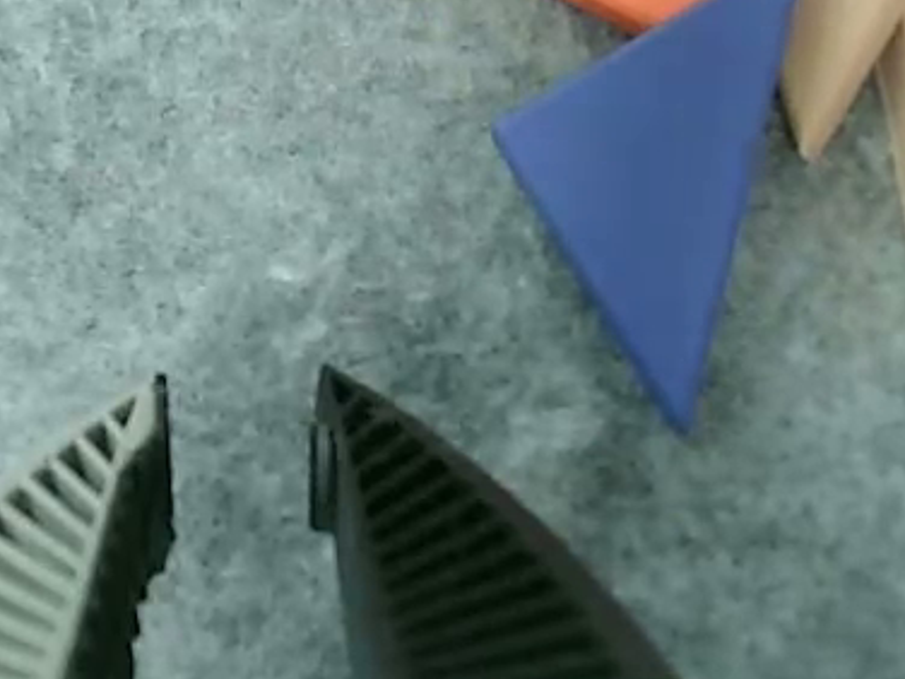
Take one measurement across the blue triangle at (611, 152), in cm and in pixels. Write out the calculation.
Real span ~ 3.3 cm
Edges: (499, 124), (749, 188)
Span in pixels = sqrt((749 - 499)**2 + (188 - 124)**2) = 258 px
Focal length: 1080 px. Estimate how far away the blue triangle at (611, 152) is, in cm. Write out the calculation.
Distance = focal length * real span / span in pixels = 1080 * 3.3 / 258 = 13.8 cm
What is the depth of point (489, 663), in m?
0.085
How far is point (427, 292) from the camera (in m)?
0.154
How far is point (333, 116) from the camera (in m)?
0.160
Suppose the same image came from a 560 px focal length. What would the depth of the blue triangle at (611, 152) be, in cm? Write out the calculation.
Distance = focal length * real span / span in pixels = 560 * 3.3 / 258 = 7.2 cm
